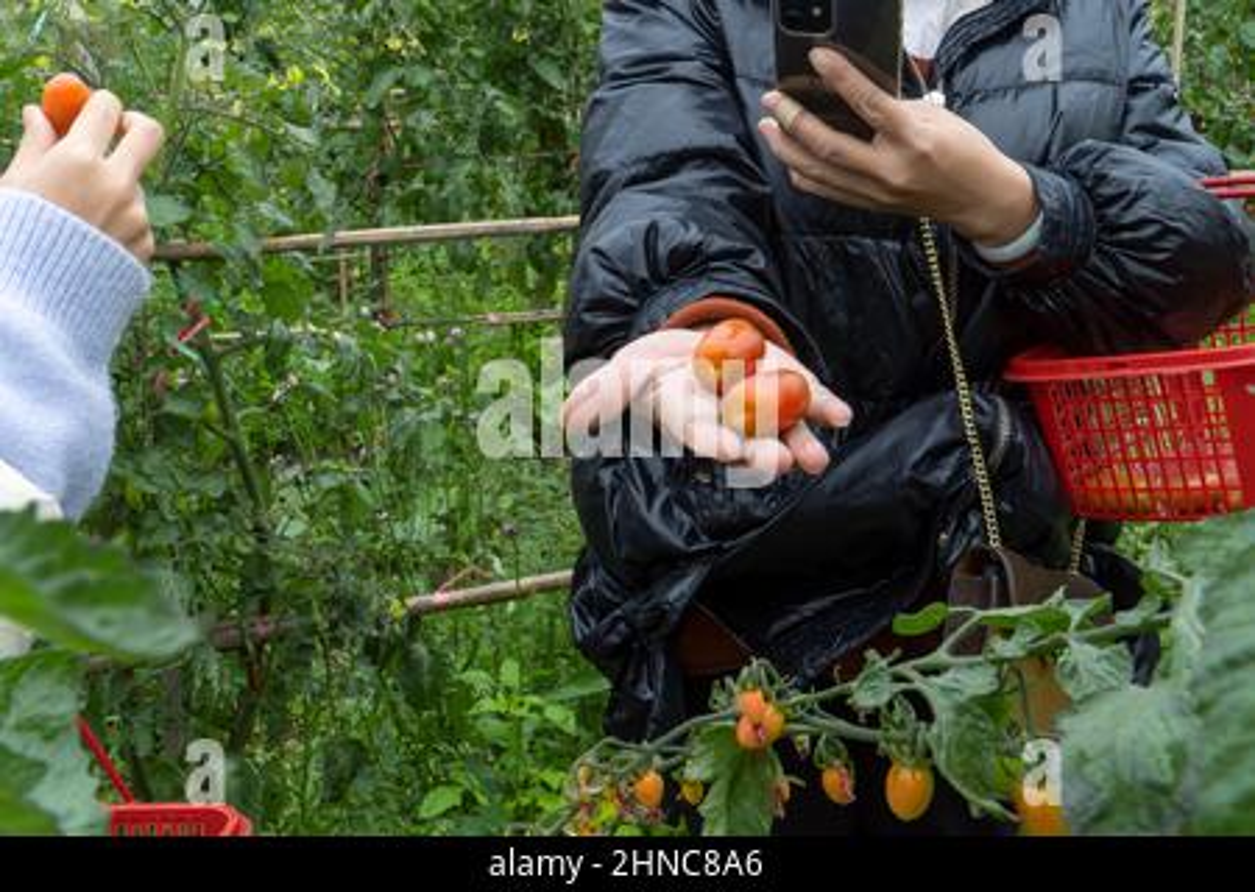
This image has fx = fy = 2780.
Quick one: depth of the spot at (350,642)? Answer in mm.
It's 2521 millimeters away.
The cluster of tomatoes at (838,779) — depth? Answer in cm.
144.0 centimeters, roughly.
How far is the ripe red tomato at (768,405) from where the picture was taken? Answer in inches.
Depth: 58.0 inches.
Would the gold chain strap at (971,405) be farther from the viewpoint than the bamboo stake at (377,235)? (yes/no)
No.
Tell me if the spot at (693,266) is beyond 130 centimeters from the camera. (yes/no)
Yes.
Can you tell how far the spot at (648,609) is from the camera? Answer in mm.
I'd say 1876 millimeters.
